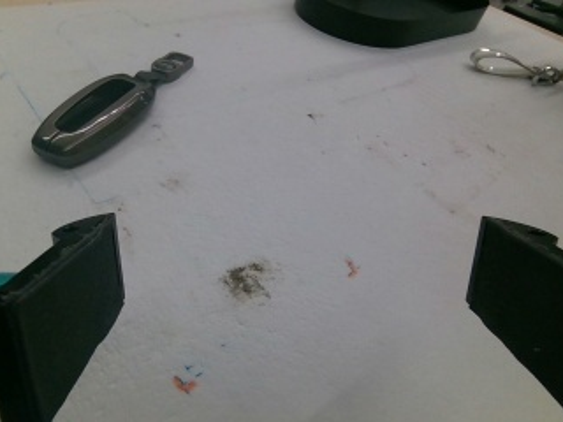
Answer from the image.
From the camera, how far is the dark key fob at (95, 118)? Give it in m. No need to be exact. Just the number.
0.21
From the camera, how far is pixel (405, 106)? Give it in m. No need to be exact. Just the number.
0.33
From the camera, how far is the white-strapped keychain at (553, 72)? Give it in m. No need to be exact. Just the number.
0.44
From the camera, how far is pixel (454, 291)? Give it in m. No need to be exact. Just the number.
0.20
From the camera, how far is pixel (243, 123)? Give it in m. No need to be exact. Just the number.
0.27
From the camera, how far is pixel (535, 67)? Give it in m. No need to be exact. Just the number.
0.45
